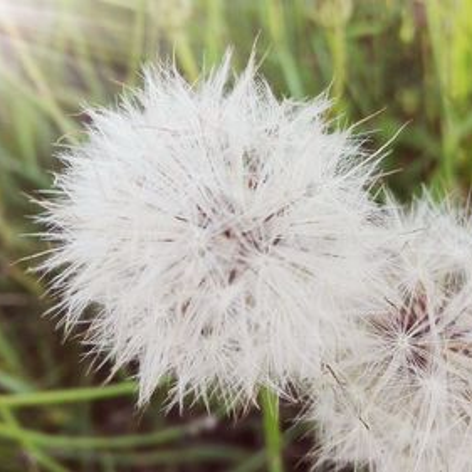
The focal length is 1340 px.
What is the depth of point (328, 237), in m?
0.170
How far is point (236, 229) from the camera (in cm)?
16.7
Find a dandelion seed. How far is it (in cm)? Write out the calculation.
Location: (212, 236)
Endpoints: (41, 219), (377, 259)
Size in the image = sqrt((377 - 41)^2 + (259 - 219)^2) = 338 px
Real size: about 4.3 cm
Distance from the camera = focal length * real size / size in the image = 1340 * 4.3 / 338 = 17.0 cm
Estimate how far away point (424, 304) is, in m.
0.181
